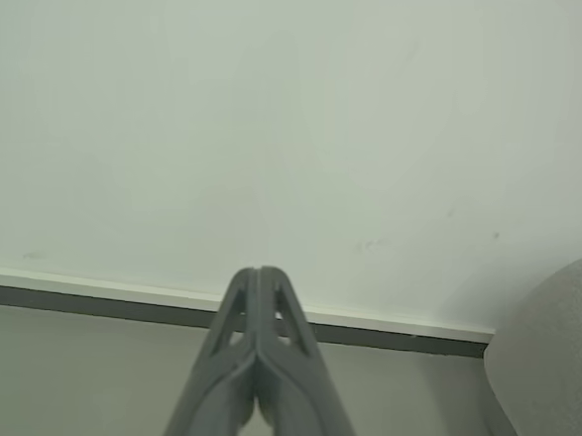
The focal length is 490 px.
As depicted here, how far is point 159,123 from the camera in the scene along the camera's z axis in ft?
1.920

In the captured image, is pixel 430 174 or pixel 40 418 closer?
pixel 40 418

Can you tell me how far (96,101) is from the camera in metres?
0.560

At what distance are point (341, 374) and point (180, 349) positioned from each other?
25.4cm

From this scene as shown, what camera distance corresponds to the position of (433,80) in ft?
1.981

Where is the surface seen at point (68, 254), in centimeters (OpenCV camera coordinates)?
(-31.8, 5.2, 66.9)

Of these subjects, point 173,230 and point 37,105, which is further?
point 173,230

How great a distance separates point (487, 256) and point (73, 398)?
0.633 m

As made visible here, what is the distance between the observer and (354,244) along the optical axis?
722 millimetres

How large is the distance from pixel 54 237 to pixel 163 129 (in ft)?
0.748

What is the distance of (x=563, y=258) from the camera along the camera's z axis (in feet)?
2.585

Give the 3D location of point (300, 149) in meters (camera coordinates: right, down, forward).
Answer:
(0.013, -0.088, 0.628)

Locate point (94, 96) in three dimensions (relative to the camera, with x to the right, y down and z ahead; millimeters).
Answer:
(-231, -144, 557)

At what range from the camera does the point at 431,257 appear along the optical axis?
753 mm

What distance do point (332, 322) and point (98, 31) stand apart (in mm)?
538

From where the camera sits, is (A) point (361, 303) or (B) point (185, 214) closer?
(B) point (185, 214)

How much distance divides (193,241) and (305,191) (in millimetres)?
174

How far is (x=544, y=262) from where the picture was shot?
30.99 inches

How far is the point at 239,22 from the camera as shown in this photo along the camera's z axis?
0.536 meters

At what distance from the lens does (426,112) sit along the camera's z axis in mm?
624

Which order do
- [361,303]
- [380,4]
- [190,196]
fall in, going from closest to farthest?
1. [380,4]
2. [190,196]
3. [361,303]

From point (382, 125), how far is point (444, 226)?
0.196 m

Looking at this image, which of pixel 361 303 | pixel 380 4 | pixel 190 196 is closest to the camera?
pixel 380 4
